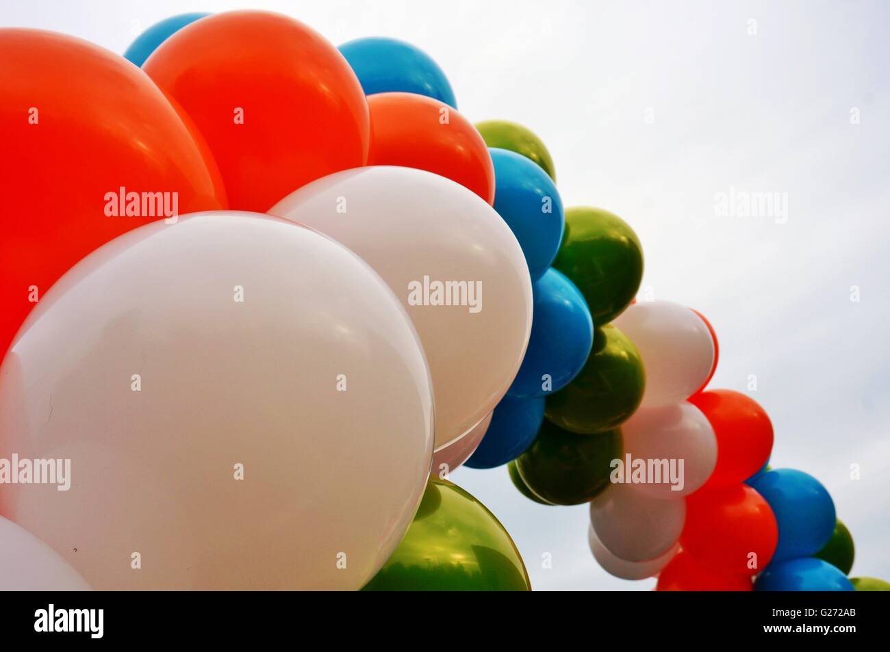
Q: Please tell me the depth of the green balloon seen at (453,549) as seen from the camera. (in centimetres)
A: 161.2
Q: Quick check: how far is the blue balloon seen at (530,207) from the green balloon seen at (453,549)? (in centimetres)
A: 84.8
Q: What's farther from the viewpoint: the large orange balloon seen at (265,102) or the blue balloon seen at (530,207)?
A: blue balloon
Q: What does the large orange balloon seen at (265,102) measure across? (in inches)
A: 11.7
